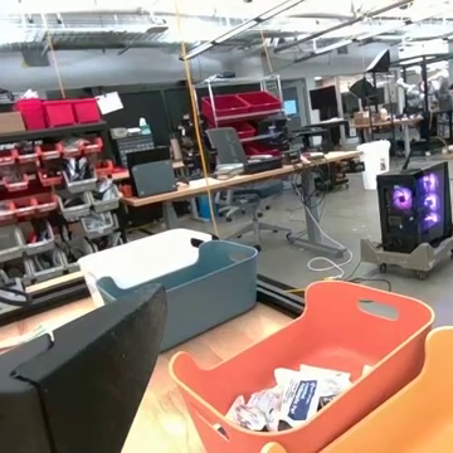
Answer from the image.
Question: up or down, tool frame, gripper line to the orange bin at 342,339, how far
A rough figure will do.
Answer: I'd say 21cm down.

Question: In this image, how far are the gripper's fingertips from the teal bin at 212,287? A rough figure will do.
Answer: That's about 43cm.

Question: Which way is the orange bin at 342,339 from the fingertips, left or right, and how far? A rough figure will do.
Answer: 7cm right, roughly.

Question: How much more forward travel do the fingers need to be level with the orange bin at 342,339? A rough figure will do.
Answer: Looks like 27cm.

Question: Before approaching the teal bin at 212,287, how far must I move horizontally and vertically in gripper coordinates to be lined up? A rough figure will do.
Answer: You'd move 9cm left and 20cm down.

